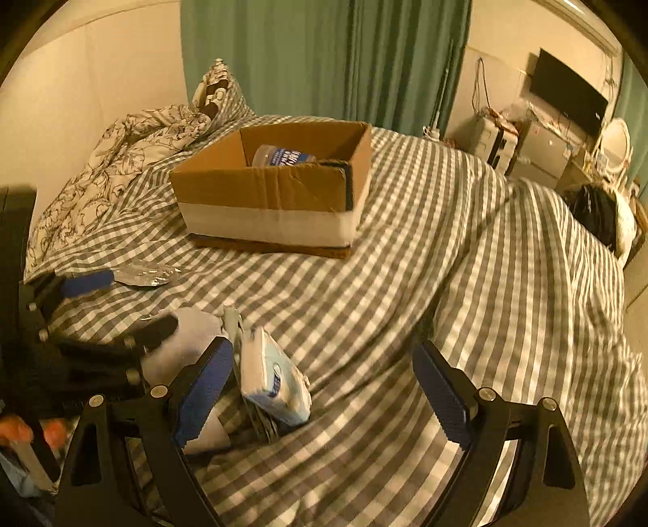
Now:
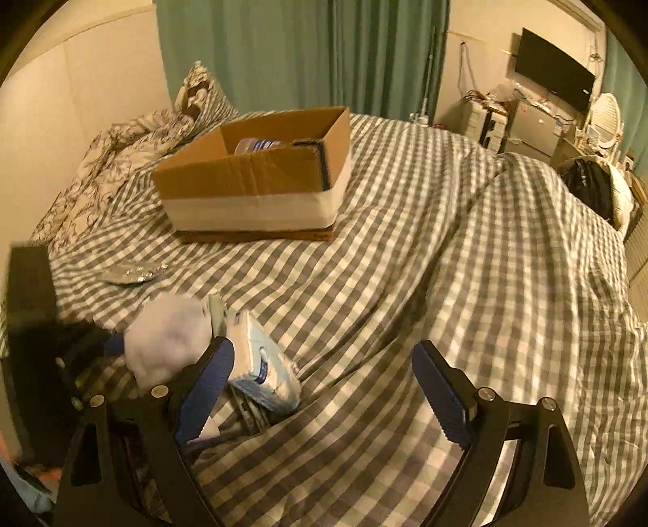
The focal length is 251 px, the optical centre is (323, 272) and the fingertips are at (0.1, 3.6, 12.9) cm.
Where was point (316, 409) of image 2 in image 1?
[326, 421]
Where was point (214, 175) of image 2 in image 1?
[236, 184]
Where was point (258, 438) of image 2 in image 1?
[271, 447]
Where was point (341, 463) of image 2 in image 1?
[351, 471]
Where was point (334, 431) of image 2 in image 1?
[343, 442]
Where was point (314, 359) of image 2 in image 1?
[326, 374]
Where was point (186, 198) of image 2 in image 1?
[205, 204]
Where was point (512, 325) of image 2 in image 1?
[512, 352]
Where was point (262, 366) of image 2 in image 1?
[275, 381]
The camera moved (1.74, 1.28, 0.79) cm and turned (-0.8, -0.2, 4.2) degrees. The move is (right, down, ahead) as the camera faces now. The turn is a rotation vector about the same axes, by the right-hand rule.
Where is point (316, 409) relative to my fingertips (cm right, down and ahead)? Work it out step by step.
Same point in image 1: (326, 421)
Lens distortion: too large to triangulate
Depth by eye ≈ 16.1 cm
Right of the camera ≈ -0.5 cm
Down from the camera ≈ 9.9 cm
From the fingertips = (right, down, depth) − fingertips = (-0.5, 9.9, 16.1) − (0.1, 3.6, 12.9) = (-0.6, 6.3, 3.2) cm
Between the fingers? no
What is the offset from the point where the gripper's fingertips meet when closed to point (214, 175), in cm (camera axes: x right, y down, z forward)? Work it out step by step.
Same point in image 1: (236, 184)
Lens distortion: too large to triangulate
Depth by eye ≈ 21.5 cm
Right of the camera ≈ -10.6 cm
Down from the camera ≈ -9.4 cm
From the fingertips = (right, down, depth) − fingertips = (-10.6, -9.4, 21.5) − (0.1, 3.6, 12.9) = (-10.7, -13.0, 8.6) cm
Between the fingers? no
